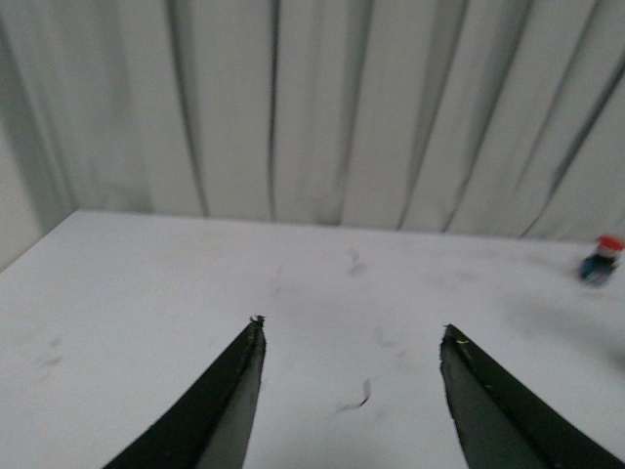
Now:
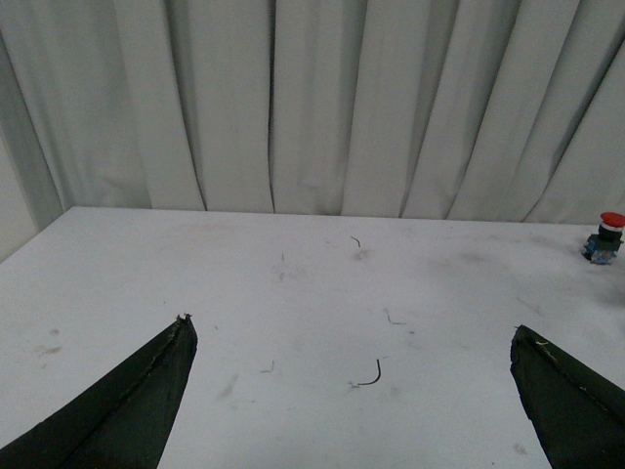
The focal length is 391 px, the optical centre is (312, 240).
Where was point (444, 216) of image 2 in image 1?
[443, 230]
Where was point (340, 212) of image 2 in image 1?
[339, 223]
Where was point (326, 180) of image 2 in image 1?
[326, 192]
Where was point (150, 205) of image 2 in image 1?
[152, 210]
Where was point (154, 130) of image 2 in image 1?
[157, 139]
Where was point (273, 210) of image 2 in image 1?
[273, 219]
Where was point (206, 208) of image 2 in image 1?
[207, 216]
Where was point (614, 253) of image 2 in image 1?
[609, 276]
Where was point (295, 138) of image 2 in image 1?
[296, 151]
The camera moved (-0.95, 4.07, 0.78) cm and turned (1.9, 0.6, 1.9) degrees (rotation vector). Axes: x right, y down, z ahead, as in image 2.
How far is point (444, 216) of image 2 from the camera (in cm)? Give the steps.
Match in image 1: (443, 230)
Lens distortion: small
With the camera's turn undone = (443, 230) rotated by (-1.9, -0.6, -1.9) degrees = (438, 239)
Parallax in y = 239 - 216 = 23 px
Pixels from centre = 239 - 240 = -1 px
Depth = (focal length · move down - pixels from centre · move ahead) / parallax = (391 · 4.07 - (-1) · 0.78) / 23 = (1591.37 - (-0.78)) / 23 = 1592.15 / 23 = 69.2 cm
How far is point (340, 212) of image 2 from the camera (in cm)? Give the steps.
Match in image 1: (339, 223)
Lens distortion: small
With the camera's turn undone = (339, 223) rotated by (-1.9, -0.6, -1.9) degrees = (335, 235)
Parallax in y = 235 - 212 = 23 px
Pixels from centre = 235 - 240 = -5 px
Depth = (focal length · move down - pixels from centre · move ahead) / parallax = (391 · 4.07 - (-5) · 0.78) / 23 = (1591.37 - (-3.9)) / 23 = 1595.27 / 23 = 69.4 cm
